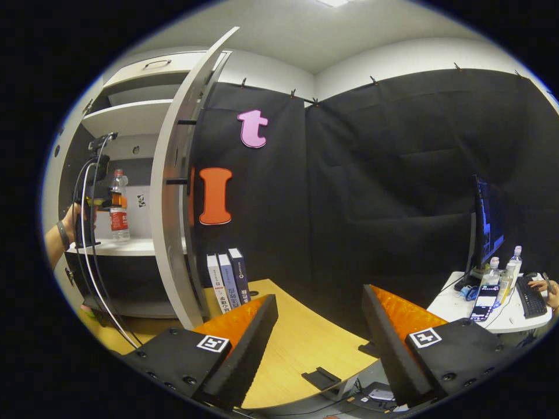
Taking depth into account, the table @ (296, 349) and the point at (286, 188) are 89.5 cm apart.
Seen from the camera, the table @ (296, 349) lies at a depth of 37.0 cm.
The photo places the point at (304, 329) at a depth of 46.9 cm.
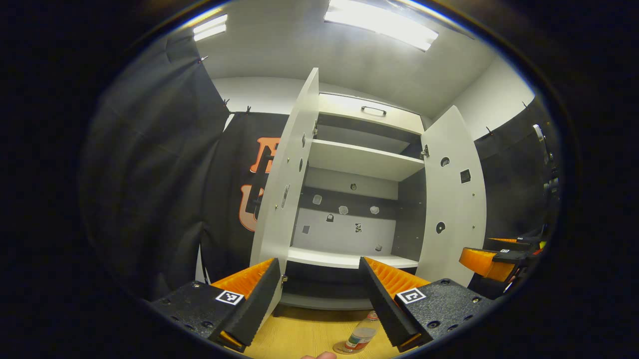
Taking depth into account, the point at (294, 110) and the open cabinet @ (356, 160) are 43.5 cm apart.
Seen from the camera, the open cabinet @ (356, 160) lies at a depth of 68.1 cm.
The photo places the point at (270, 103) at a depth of 181.3 cm.
